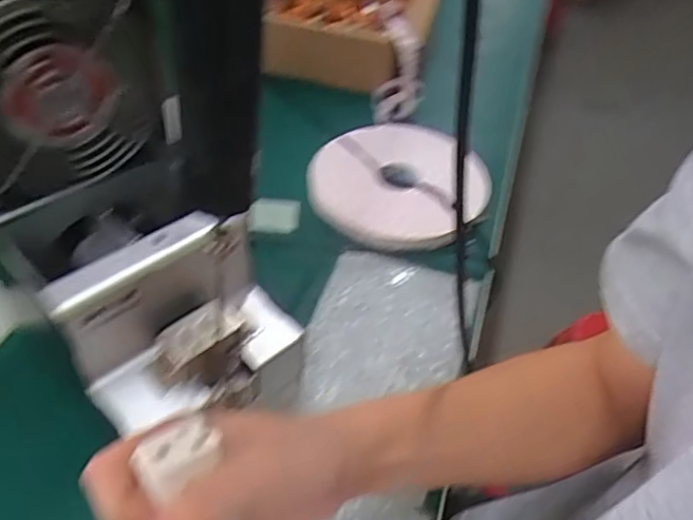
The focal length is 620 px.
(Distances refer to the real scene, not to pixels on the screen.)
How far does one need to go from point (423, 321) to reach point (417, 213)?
0.115m

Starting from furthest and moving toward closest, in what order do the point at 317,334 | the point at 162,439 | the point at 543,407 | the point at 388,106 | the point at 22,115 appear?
1. the point at 388,106
2. the point at 317,334
3. the point at 543,407
4. the point at 22,115
5. the point at 162,439

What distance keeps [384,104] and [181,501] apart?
21.59 inches

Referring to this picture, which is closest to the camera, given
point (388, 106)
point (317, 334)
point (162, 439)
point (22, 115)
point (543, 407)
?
point (162, 439)

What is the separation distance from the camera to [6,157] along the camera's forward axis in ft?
1.134

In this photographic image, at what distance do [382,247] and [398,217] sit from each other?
34 millimetres

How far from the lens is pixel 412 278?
1.796 feet

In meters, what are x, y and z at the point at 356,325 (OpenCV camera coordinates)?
(0.008, 0.054, 0.510)

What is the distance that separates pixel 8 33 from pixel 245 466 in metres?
0.233

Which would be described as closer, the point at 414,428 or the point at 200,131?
the point at 414,428

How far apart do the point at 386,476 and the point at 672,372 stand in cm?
16.8

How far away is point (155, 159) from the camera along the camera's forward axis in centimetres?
40.9

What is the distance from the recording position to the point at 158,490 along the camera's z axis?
9.91 inches

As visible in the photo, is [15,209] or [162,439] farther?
[15,209]

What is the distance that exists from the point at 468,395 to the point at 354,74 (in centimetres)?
44.1

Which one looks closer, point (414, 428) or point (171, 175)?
point (414, 428)

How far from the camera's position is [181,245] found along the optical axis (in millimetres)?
359

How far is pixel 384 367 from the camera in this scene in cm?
47.8

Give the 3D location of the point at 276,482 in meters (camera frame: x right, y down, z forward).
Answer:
(-0.031, 0.098, 0.271)

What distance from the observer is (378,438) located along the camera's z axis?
327 mm

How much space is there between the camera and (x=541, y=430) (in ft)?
1.261

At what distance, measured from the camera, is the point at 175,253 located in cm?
35.8

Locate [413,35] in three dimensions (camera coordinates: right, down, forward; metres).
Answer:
(0.075, -0.252, 0.709)
